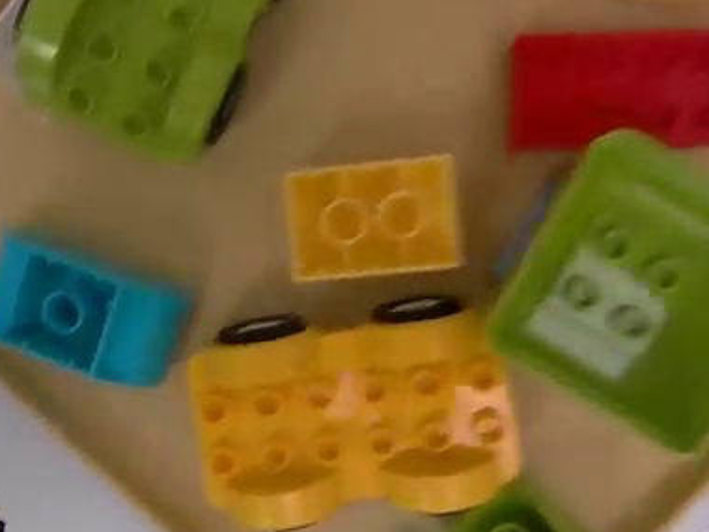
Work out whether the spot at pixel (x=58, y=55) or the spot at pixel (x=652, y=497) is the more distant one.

The spot at pixel (x=652, y=497).

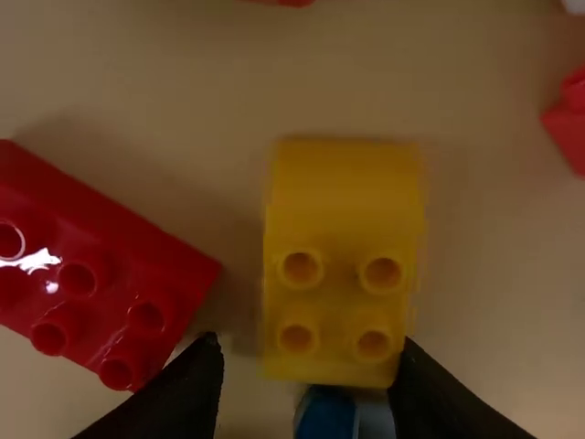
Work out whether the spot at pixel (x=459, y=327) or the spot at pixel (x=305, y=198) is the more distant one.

The spot at pixel (x=459, y=327).

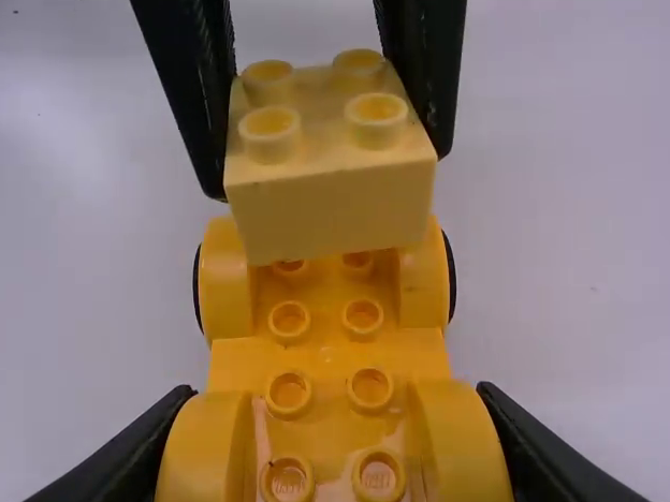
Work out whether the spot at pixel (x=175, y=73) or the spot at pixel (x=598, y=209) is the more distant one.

The spot at pixel (x=598, y=209).

